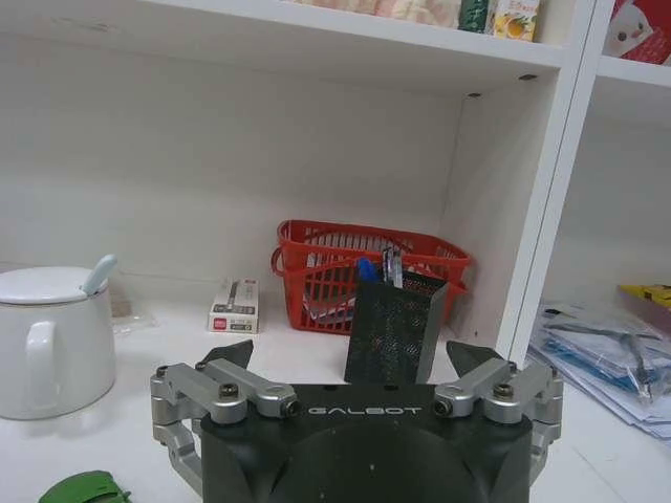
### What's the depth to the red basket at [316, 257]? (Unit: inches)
The camera is 18 inches from the red basket at [316, 257].

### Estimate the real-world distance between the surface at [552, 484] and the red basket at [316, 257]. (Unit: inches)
I get 12 inches.

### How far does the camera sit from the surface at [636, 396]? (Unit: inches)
Its depth is about 16 inches.

